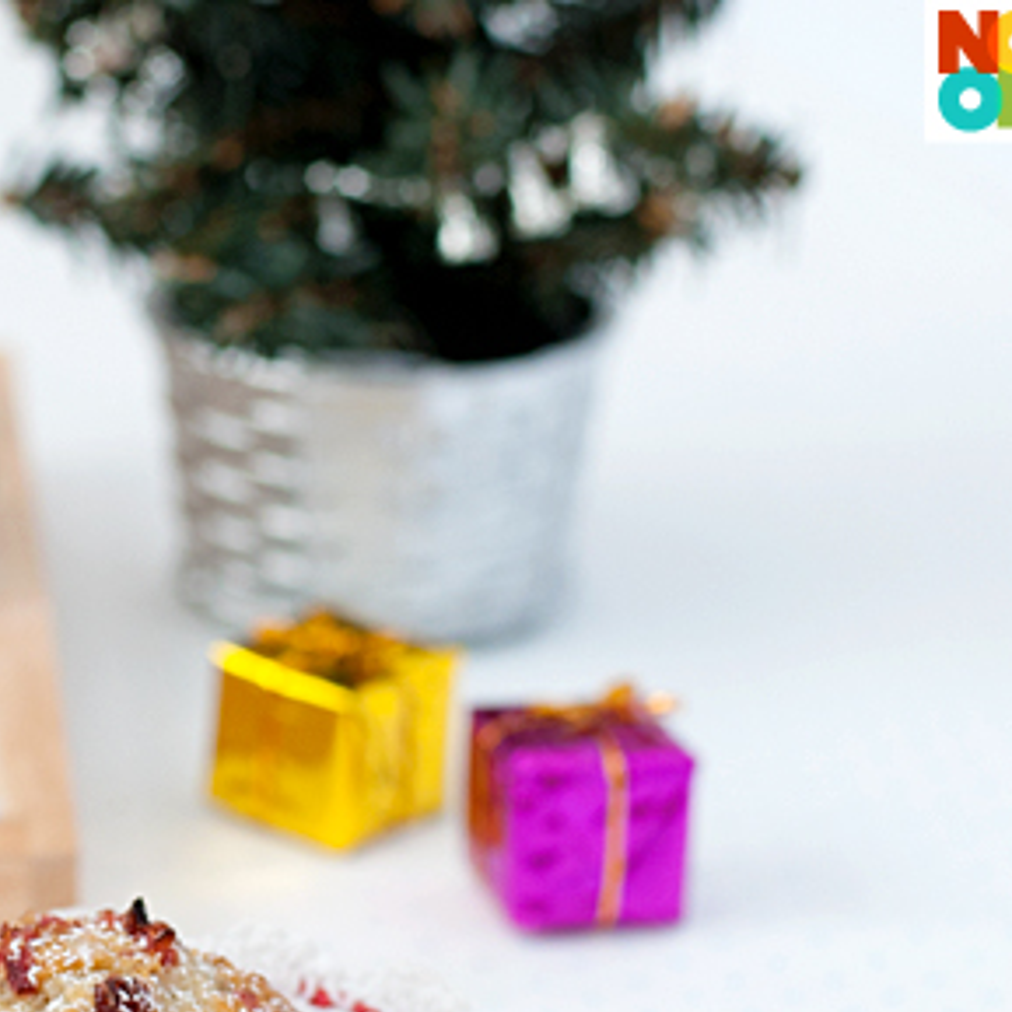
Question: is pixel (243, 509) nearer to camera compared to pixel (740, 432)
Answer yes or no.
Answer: yes

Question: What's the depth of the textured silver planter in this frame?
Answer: approx. 727 mm

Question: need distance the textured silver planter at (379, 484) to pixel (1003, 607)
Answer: approx. 140 mm

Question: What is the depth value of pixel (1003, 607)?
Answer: approx. 780 mm

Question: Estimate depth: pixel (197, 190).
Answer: approx. 716 mm

